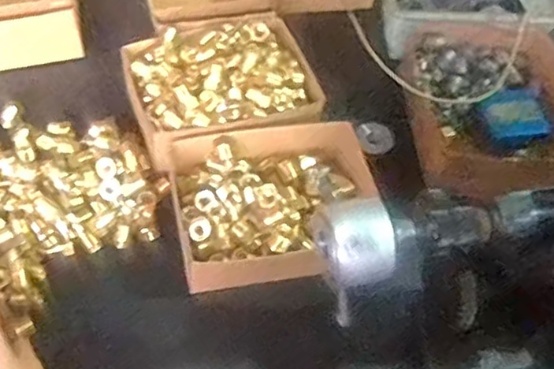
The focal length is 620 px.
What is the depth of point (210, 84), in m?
0.532
